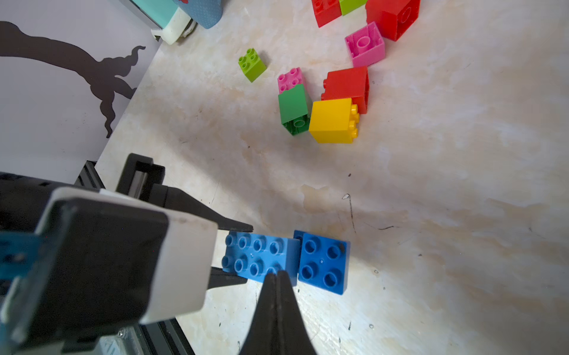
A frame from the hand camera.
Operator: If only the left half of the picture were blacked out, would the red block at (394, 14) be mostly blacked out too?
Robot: no
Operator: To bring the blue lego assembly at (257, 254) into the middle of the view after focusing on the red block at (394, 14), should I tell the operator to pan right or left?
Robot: left
